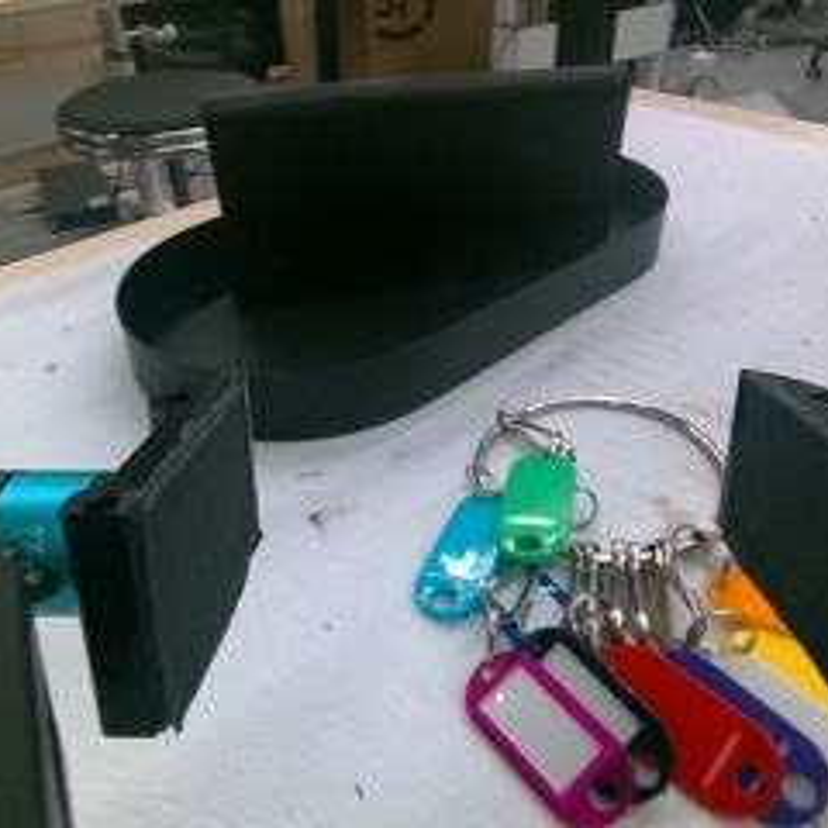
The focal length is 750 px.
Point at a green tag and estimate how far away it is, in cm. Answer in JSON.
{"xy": [533, 526], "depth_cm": 22.1}
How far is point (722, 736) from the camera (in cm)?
17.2
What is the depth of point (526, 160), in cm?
34.5
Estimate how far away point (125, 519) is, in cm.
6.9
